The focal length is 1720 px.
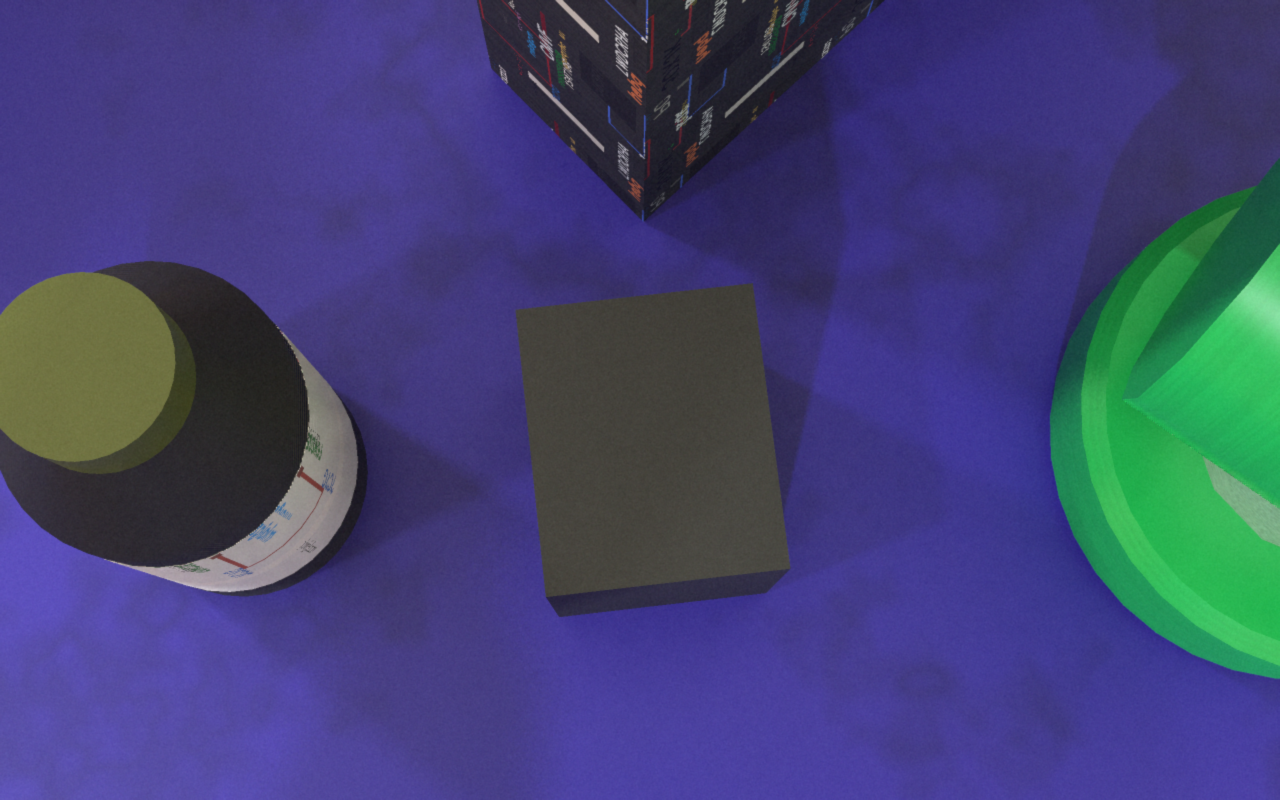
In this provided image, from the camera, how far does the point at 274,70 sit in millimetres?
401

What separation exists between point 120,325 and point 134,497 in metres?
0.032

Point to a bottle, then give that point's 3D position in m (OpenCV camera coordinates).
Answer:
[175,430], at (-0.074, 0.005, 0.276)

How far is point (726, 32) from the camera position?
0.323m

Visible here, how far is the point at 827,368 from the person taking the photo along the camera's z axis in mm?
389

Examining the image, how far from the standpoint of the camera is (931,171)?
0.397m

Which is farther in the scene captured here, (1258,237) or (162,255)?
(162,255)

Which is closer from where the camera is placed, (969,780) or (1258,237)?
(1258,237)

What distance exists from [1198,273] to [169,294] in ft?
0.626

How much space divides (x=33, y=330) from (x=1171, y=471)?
21.9 centimetres

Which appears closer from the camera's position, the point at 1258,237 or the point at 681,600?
the point at 1258,237

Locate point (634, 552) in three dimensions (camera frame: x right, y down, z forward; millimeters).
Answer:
(-1, 28, 320)

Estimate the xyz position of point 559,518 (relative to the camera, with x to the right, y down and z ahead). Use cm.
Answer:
(-1.5, 2.2, 32.1)

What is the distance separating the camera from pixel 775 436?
15.18 inches

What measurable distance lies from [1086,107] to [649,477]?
15.2 cm

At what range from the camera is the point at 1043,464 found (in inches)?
15.14

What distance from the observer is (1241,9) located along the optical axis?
1.329 ft

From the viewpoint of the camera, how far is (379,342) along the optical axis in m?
0.389
